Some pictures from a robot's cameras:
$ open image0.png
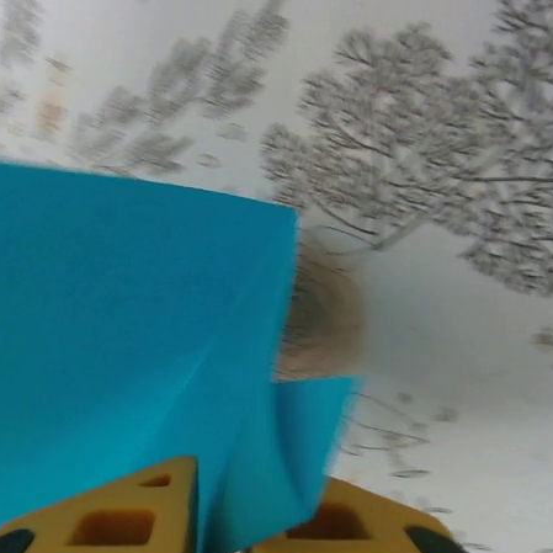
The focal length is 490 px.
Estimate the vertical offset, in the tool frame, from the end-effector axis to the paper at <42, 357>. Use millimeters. 12 up
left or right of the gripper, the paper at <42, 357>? left
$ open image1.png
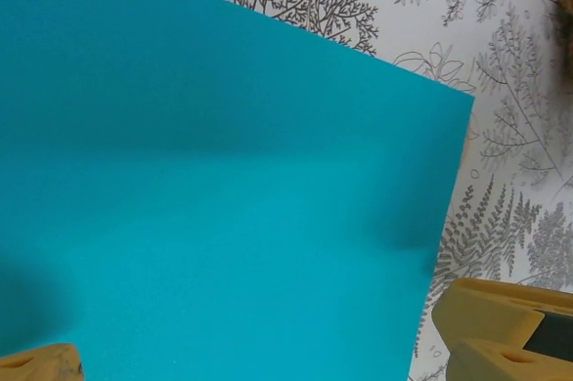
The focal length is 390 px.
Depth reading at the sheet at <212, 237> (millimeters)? 126
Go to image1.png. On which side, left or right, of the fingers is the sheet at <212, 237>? left
